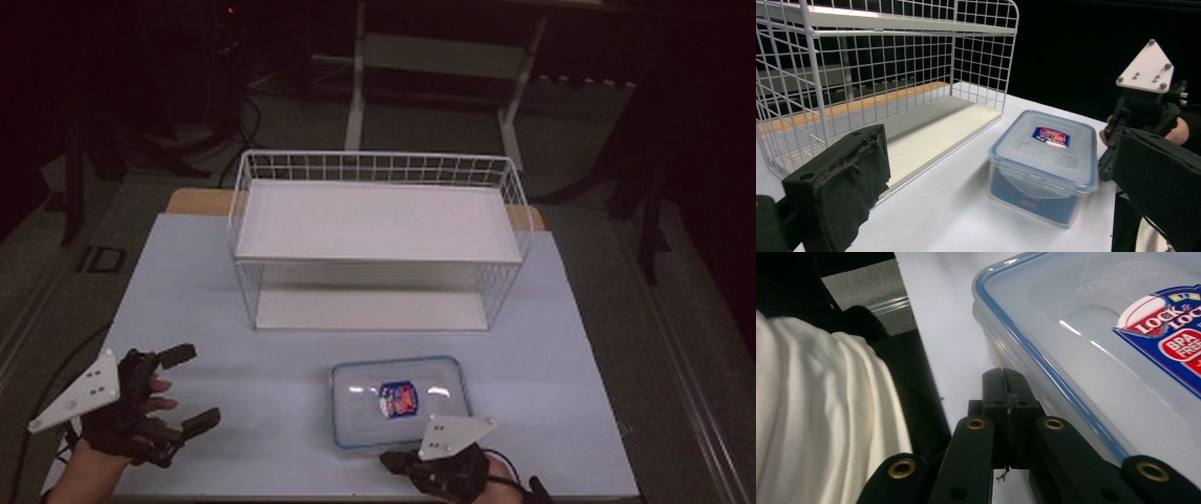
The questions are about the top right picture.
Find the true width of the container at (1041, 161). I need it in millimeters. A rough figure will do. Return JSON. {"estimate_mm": 125}
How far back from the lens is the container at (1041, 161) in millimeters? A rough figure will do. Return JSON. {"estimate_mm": 270}
